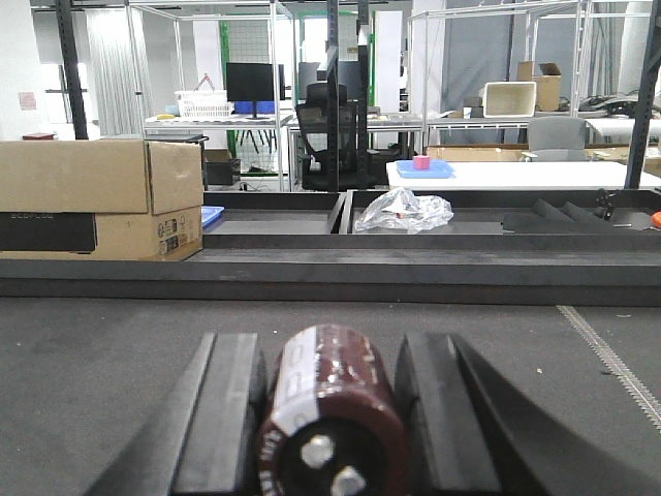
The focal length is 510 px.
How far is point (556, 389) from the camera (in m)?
0.661
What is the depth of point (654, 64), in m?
1.674
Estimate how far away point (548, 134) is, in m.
2.872
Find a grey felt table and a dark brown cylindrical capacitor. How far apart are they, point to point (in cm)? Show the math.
Grey felt table: at (94, 352), depth: about 78.6 cm
Dark brown cylindrical capacitor: at (328, 414), depth: about 8.6 cm
Gap in the image plane: about 39.1 cm
Depth gap = 78.6 - 8.6 = 70.0 cm
Distance = sqrt(gap in the image plane^2 + depth gap^2) = sqrt(39.1^2 + 70.0^2) = 80.2 cm
